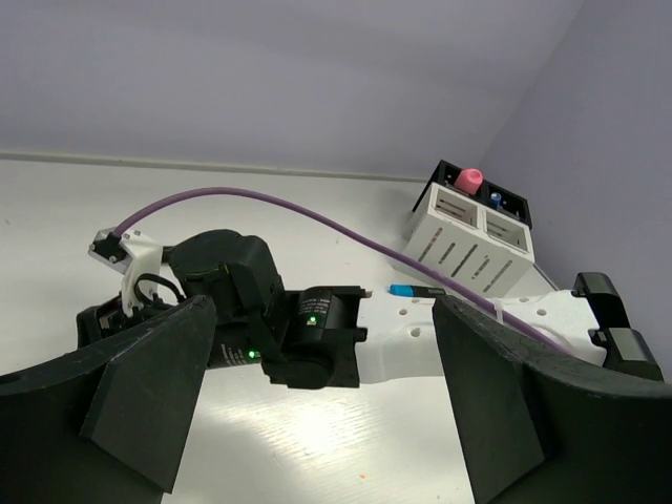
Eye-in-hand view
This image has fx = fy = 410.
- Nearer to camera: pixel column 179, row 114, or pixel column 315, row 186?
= pixel column 179, row 114
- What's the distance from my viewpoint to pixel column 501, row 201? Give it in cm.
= 77.9
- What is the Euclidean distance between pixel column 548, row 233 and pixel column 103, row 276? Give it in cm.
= 87.4
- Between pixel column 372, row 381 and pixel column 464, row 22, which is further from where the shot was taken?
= pixel column 464, row 22
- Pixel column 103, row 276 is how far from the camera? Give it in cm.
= 50.5
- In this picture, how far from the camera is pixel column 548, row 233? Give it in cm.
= 92.1
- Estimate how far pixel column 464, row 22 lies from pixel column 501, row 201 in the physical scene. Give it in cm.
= 34.1
